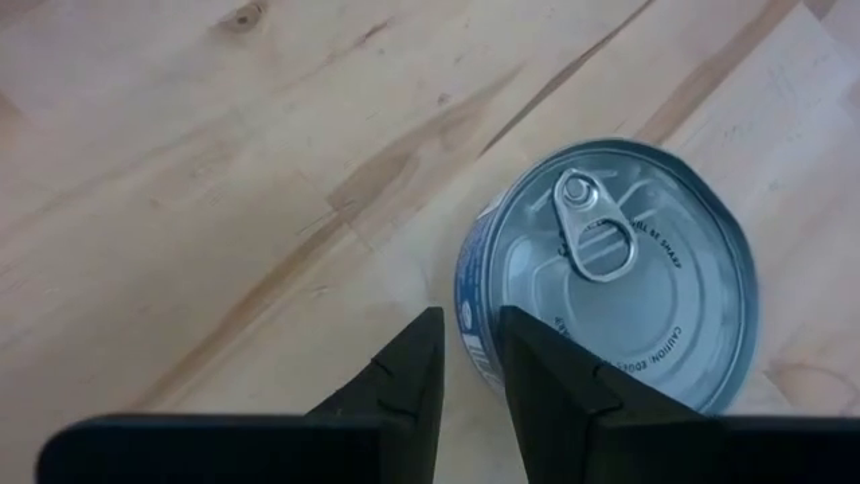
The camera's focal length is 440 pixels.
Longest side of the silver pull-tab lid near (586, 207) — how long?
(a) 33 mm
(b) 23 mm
a

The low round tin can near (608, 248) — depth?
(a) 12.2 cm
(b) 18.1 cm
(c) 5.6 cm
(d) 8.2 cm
a

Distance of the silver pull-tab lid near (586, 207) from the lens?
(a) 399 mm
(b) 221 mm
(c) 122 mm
c

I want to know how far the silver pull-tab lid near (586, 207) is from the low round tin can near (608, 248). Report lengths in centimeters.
1.3 cm

